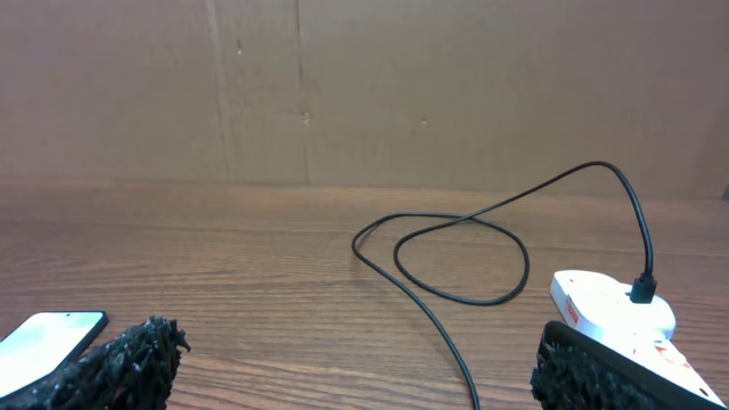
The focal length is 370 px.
<question>Does the TCP fall short of the phone at pixel (49,341) after 400 mm along its heading? True or false?</question>
<answer>false</answer>
<question>From the wrist cam's point of view, where is the phone at pixel (49,341) relative to the gripper's aim, horizontally and vertically, in millimetres? Answer in a sentence.</question>
<answer>Slide 277 mm left and 174 mm down.</answer>
